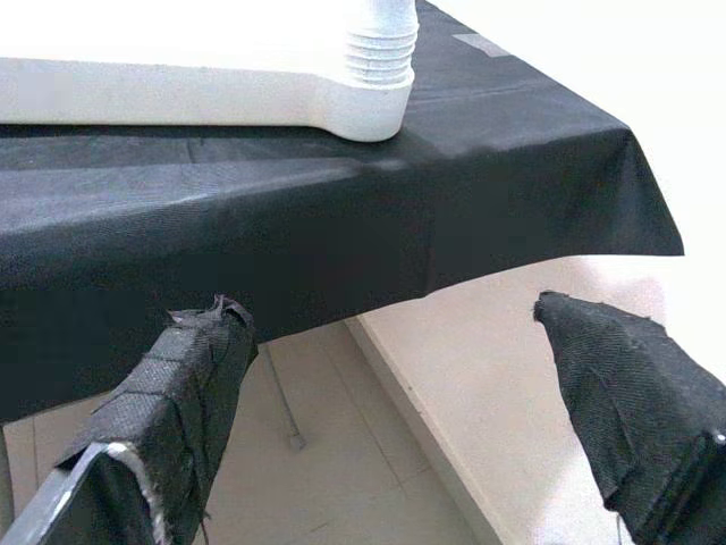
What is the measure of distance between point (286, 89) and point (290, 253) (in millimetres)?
102

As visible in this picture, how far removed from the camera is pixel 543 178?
0.35m

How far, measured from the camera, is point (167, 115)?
28.4 centimetres

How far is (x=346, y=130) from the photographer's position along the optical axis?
11.65 inches

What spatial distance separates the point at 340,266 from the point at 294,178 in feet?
0.21

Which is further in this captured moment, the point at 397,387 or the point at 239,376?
the point at 397,387

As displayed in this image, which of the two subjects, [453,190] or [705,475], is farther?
[453,190]

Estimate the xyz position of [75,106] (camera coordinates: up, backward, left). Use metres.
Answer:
(0.098, -0.269, 0.171)

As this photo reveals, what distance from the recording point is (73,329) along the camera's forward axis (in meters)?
0.24

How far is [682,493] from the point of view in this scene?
0.209ft

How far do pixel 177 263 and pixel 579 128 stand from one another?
1.030 ft

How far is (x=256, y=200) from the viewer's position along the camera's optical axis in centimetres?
25.9

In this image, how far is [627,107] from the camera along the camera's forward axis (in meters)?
0.39

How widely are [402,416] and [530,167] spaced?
66.1cm

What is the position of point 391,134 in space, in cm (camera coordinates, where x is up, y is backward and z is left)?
(9.3, -31.0, -1.8)

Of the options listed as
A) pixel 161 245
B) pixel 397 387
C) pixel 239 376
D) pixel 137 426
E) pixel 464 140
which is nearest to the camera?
pixel 137 426

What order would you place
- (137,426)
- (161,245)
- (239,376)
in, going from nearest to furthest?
(137,426) → (239,376) → (161,245)

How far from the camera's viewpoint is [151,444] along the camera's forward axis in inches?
2.43

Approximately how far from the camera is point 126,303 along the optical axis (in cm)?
24.6

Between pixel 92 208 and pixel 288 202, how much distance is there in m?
0.10

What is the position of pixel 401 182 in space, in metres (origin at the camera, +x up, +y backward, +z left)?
(0.057, -0.294, -0.023)

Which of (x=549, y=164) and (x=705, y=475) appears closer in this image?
(x=705, y=475)

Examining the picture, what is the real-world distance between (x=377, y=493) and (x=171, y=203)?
724 mm
